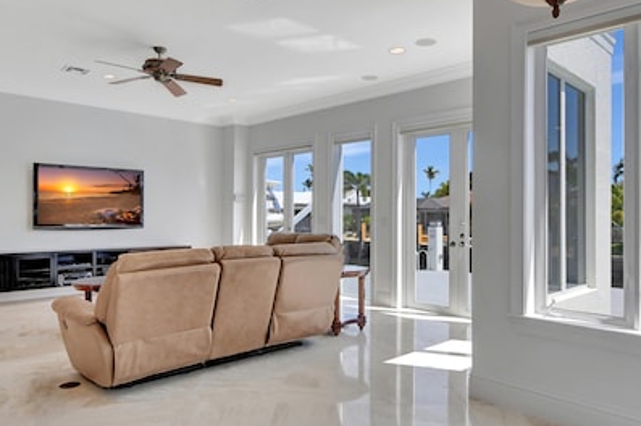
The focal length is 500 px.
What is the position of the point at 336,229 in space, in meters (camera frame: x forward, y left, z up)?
(7.39, -0.25, -0.25)

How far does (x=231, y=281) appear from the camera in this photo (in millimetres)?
3815

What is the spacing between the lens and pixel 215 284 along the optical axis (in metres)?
3.71

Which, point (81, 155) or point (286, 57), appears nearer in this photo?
point (286, 57)

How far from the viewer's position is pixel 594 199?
3.14 meters

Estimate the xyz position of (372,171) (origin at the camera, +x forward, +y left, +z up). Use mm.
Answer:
(6713, -701, 553)

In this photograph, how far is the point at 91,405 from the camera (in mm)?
3215

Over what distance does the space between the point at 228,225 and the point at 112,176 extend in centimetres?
201

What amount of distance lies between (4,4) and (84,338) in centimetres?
271

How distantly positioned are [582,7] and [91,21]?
3828mm

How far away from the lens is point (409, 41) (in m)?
4.78

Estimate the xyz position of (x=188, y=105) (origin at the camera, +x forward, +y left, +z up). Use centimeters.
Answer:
(763, 198, 162)

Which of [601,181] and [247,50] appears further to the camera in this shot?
[247,50]

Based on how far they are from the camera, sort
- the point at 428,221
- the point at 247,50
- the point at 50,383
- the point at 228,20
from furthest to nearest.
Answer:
the point at 428,221, the point at 247,50, the point at 228,20, the point at 50,383

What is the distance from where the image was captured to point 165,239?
839 centimetres

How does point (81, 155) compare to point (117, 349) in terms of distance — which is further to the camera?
point (81, 155)

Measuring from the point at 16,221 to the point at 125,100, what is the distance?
2205mm

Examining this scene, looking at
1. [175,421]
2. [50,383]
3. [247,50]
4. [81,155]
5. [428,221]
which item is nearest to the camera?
[175,421]

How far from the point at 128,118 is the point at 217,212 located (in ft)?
6.94

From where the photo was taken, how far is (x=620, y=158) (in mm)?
2801

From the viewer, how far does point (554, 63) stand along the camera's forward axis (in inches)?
125

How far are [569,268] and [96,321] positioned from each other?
3.16m

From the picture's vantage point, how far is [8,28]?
15.0 ft
